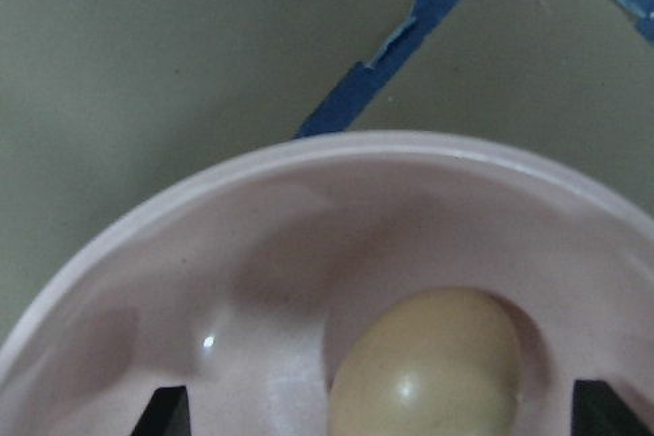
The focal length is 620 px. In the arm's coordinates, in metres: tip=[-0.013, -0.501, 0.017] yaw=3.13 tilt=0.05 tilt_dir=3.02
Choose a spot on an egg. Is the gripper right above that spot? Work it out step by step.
Egg: at (425, 393)
Going straight down, the gripper lands at: (375, 400)
Gap right in the image ≈ 0.010 m
Gap up in the image ≈ 0.007 m
Image right, in the arm's axes = (cos(yaw), sin(yaw)) = (cos(3.13), sin(3.13)) = (-1.000, 0.012)
Image up, in the arm's axes = (-sin(yaw), cos(yaw)) = (-0.012, -1.000)
Move = gap right × image right + gap up × image up = 0.010 × (-1.000, 0.012) + 0.007 × (-0.012, -1.000) = (-0.010, -0.007) m
Target = tip + move = (-0.013, -0.501) + (-0.010, -0.007) = (-0.023, -0.508) m
Distance to move = √((-0.010)² + (-0.007)²) = 0.012 m
Lined up (within 0.02 m)? 0.012 < 0.02, so yes
